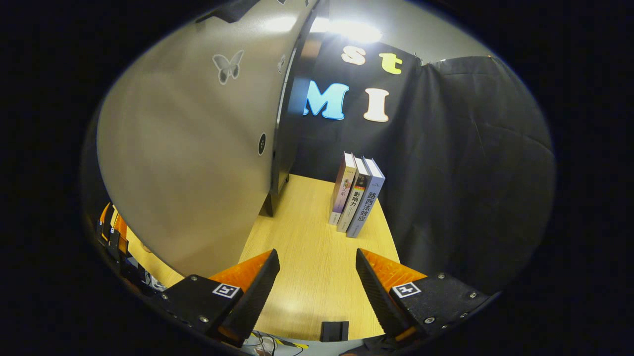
(1) Who's farther from the camera here, the spot at (399, 94) or the table @ (317, 247)?
Solution: The spot at (399, 94) is further.
(2) How much distance separates the camera from the spot at (299, 87) in inches?
Solution: 15.2in from the camera.
(3) closer one? the spot at (401, 124) / the spot at (334, 223)
Solution: Pretty sure it's the spot at (334, 223).
(4) Check: the spot at (330, 214) nearer than 32in to camera? Write 1 for yes and 0 for no.
Solution: 1
(5) Camera-to-spot at (280, 180) range in inches?
Solution: Around 18.1in.
(6) distance the table @ (317, 247) and the spot at (399, 94)
Measure in inches.
Solution: 45.9in or so.
(7) Report the point-to-point distance between the spot at (252, 100) and the spot at (299, 87). Measure in inches.
Solution: The distance is about 10.9in.
(8) Let me know the depth of the spot at (252, 100). Measure in inches.
Solution: The depth is 7.2in.
